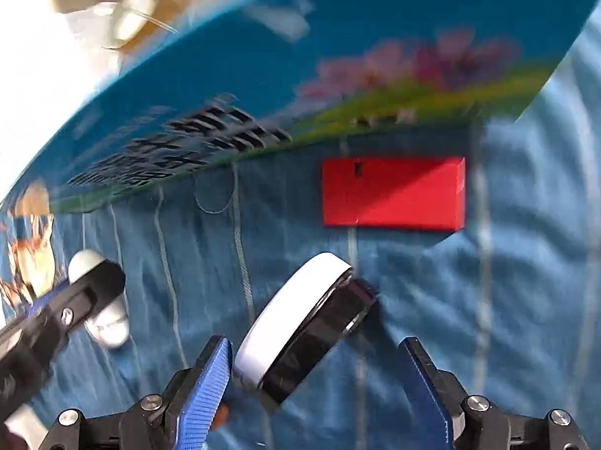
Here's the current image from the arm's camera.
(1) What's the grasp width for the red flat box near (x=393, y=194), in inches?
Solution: 1.6 in
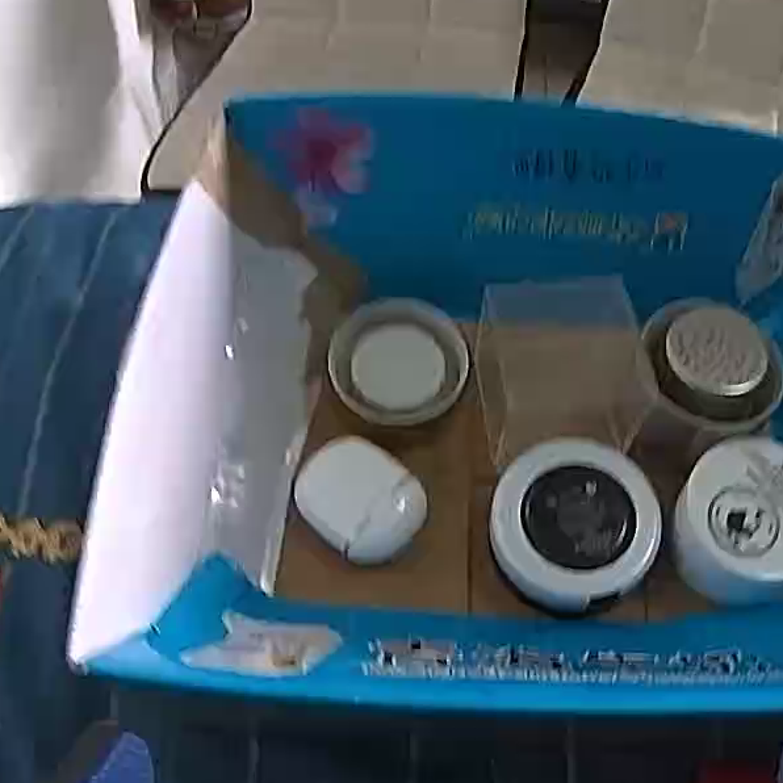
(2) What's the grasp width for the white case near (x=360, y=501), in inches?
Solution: 2.3 in
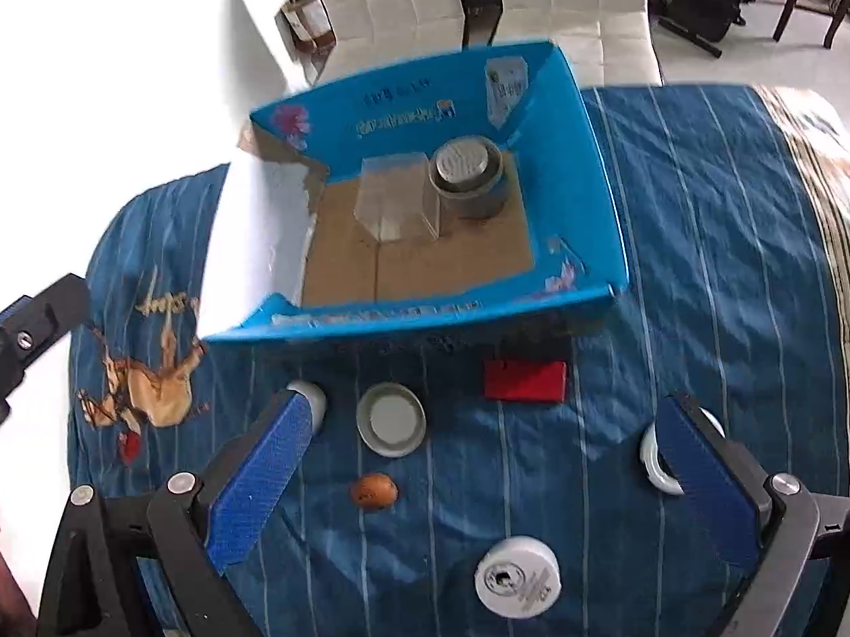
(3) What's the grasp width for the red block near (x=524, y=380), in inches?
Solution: 1.5 in
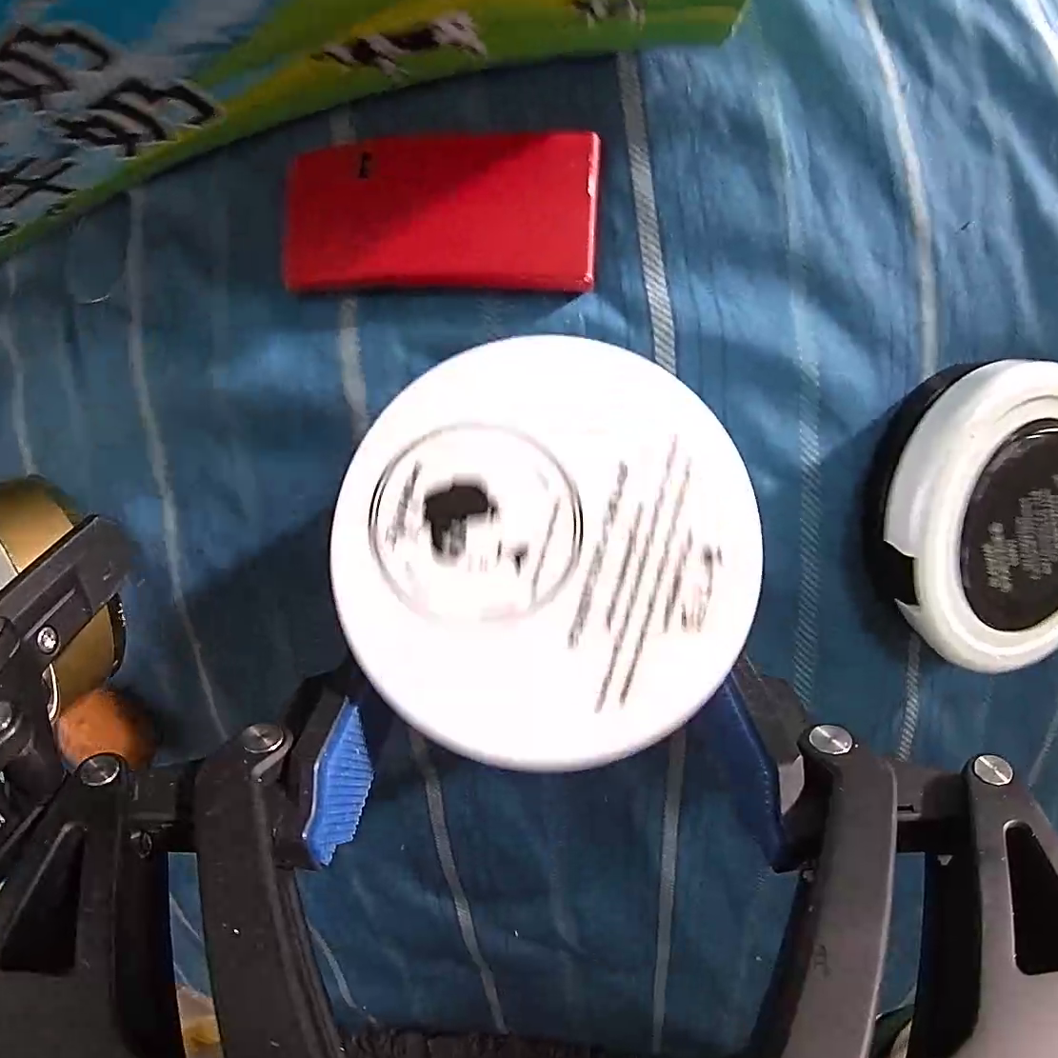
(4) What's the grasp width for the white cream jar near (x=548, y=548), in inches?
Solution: 2.4 in
